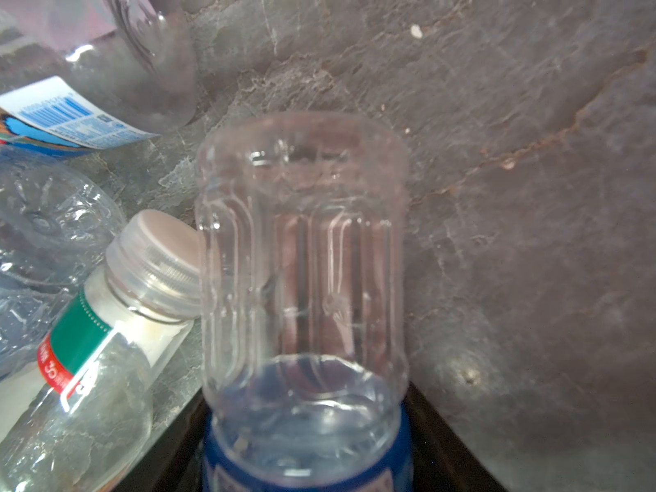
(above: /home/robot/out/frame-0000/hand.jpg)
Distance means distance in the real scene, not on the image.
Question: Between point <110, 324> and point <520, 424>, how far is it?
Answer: 15.1 centimeters

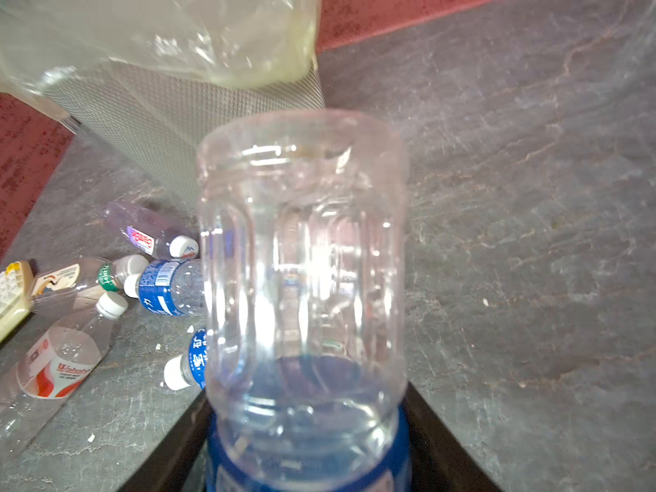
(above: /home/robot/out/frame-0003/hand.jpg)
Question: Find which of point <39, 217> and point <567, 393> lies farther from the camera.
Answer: Point <39, 217> is the more distant one.

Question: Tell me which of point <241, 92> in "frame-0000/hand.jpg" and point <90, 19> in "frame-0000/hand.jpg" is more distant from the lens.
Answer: Point <241, 92> in "frame-0000/hand.jpg", it's more distant.

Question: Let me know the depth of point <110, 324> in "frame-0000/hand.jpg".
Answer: Roughly 8.3 centimeters from the viewpoint.

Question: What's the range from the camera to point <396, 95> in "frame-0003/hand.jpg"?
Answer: It's roughly 40.8 centimeters from the lens.

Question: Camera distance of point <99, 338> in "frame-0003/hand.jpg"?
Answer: Close to 33.1 centimeters.

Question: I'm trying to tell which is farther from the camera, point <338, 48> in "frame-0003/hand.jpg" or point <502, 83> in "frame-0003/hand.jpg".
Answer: The more distant is point <338, 48> in "frame-0003/hand.jpg".

